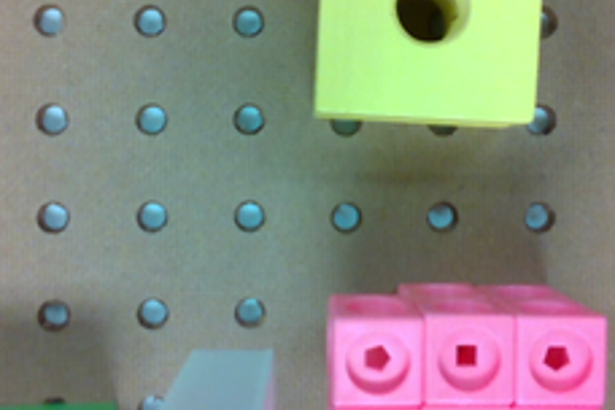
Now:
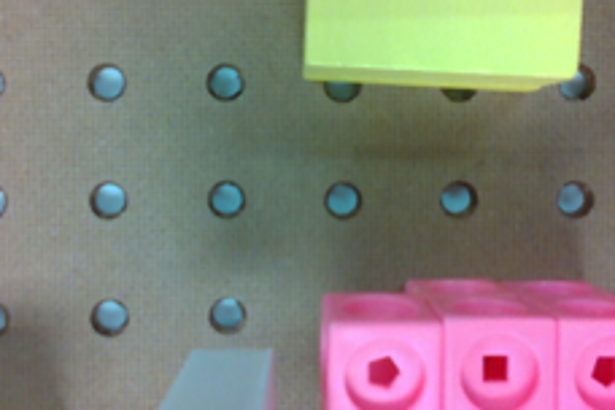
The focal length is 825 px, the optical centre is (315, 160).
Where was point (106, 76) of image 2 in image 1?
[150, 114]
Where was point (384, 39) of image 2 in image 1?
[379, 91]
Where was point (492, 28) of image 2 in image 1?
[465, 82]
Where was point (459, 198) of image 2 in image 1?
[443, 215]
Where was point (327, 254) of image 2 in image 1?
[333, 262]
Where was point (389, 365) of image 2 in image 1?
[382, 352]
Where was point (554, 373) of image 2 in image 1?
[513, 359]
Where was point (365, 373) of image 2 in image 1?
[362, 358]
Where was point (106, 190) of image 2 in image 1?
[150, 208]
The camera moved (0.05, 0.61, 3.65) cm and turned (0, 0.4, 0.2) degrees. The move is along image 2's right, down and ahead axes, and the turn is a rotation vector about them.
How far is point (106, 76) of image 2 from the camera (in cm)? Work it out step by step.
In image 1: (150, 114)
Lens distortion: small
Corrected for the turn = (150, 114) rotated by (0, -0.4, -0.2) degrees = (144, 115)
Disparity in y = 115 - 76 = 39 px
Pixels from centre = 115 - 160 = -45 px
Depth = (focal length * move down - pixels from centre * move ahead) / disparity = (825 * 0.61 - (-45) * 3.65) / 39 = (503.25 - (-164.25)) / 39 = 667.5 / 39 = 17.1 cm
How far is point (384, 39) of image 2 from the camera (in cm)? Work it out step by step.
In image 1: (379, 91)
Lens distortion: small
Corrected for the turn = (379, 91) rotated by (0, -0.4, -0.2) degrees = (373, 91)
Disparity in y = 91 - 39 = 52 px
Pixels from centre = 91 - 160 = -69 px
Depth = (focal length * move down - pixels from centre * move ahead) / disparity = (825 * 0.61 - (-69) * 3.65) / 52 = (503.25 - (-251.85)) / 52 = 755.1 / 52 = 14.5 cm
